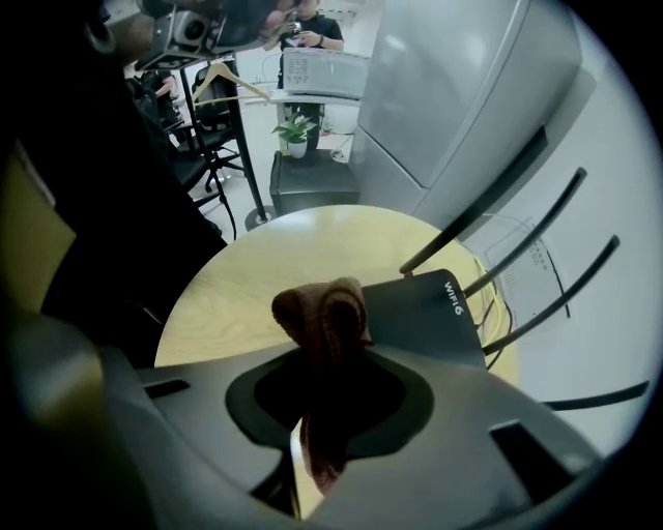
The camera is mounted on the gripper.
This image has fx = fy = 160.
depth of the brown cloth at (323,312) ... 0.08m
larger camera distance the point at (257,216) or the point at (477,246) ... The point at (257,216)
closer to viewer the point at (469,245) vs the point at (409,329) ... The point at (409,329)
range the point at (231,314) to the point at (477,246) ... 0.78m
